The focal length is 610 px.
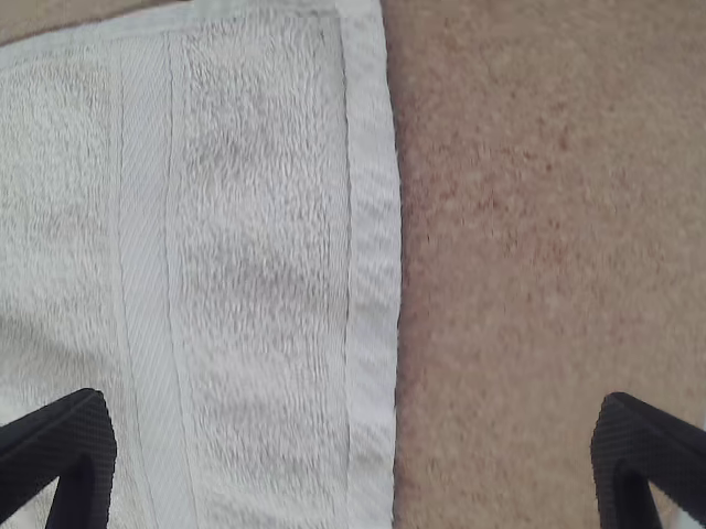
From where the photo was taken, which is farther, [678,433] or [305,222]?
[305,222]

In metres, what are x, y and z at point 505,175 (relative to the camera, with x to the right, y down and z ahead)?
(0.040, -0.028, 0.161)

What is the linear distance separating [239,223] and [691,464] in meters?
0.138

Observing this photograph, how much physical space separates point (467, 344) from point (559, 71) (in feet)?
0.272

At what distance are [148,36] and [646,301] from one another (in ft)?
0.568

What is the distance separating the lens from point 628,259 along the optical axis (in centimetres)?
15.9

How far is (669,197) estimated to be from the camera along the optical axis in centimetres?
15.5

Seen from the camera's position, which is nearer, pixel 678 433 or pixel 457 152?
pixel 678 433

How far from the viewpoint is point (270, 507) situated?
0.599 ft

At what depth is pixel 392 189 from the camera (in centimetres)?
16.4

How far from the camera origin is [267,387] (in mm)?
176

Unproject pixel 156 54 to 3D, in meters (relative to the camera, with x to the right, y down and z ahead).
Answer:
(-0.064, -0.070, 0.169)

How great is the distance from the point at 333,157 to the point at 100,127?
0.258 ft

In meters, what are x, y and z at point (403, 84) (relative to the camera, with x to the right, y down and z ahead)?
(0.012, -0.054, 0.161)

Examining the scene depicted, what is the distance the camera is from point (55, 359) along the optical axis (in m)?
0.187

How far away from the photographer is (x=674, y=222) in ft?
0.510

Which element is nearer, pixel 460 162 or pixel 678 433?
pixel 678 433

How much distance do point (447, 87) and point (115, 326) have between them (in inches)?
4.95

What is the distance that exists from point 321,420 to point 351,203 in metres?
0.064

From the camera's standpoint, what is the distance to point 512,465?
172mm

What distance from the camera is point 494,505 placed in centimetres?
17.5
